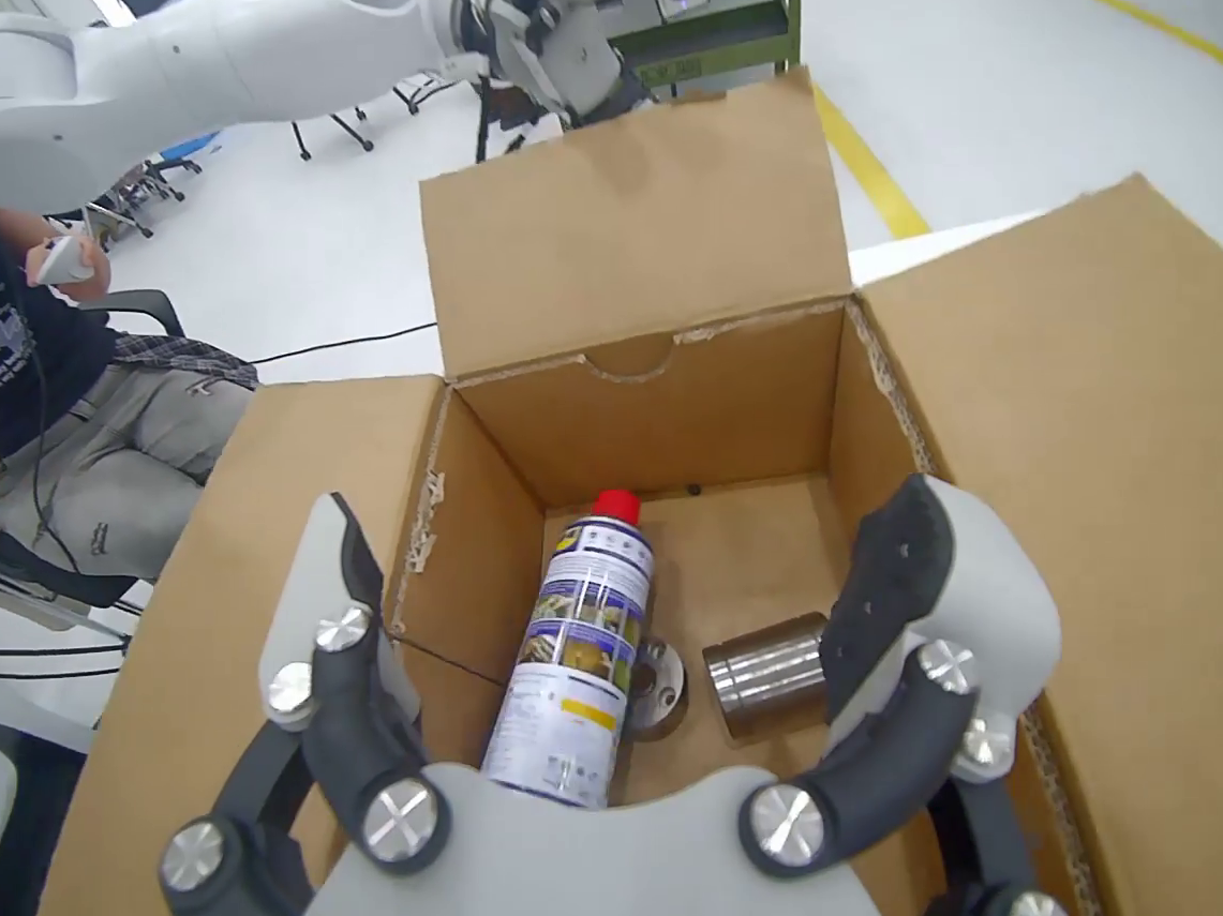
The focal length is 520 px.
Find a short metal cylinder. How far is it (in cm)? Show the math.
Position in the image: (766, 673)
Endpoints: (761, 629), (793, 726)
Size in the image = sqrt((793 - 761)^2 + (726 - 629)^2) = 102 px
Real size: about 5.3 cm
Distance from the camera = focal length * real size / size in the image = 520 * 5.3 / 102 = 27.0 cm
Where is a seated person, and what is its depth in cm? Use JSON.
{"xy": [46, 373], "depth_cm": 67.0}
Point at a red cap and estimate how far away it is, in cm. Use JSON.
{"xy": [616, 506], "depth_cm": 34.2}
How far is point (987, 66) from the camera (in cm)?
176.6
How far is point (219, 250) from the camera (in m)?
2.449
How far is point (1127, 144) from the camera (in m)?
1.368
